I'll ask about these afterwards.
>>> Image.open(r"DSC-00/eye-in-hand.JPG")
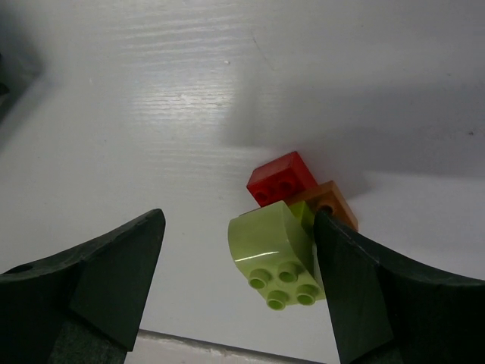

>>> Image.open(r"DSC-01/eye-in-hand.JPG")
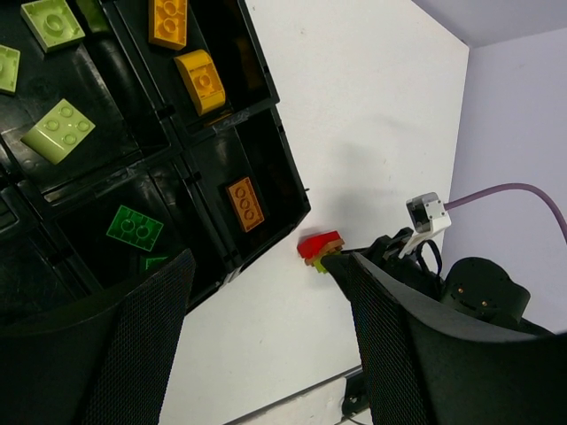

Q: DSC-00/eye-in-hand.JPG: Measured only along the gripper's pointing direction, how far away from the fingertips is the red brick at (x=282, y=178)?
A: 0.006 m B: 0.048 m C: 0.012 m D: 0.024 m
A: D
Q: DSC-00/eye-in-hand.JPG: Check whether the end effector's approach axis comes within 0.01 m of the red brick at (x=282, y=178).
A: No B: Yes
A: A
